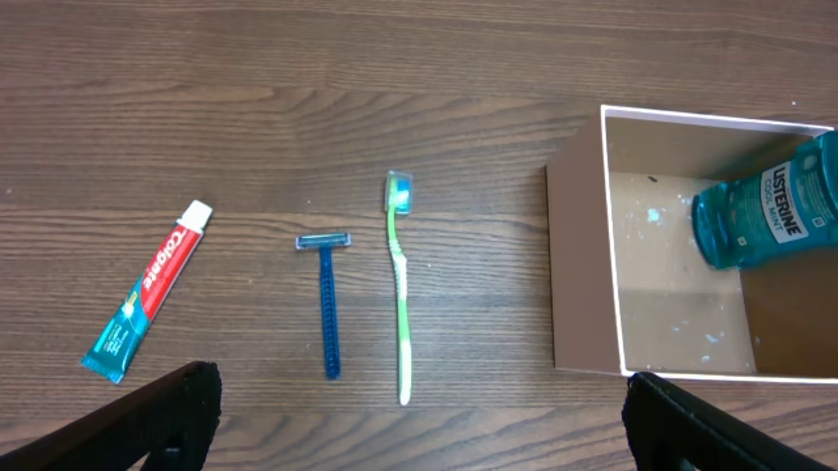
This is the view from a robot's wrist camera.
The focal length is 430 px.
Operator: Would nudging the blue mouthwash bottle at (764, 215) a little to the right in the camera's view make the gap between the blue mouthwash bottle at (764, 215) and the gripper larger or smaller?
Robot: larger
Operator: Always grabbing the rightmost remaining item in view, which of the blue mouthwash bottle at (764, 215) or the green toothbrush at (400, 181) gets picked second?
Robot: the green toothbrush
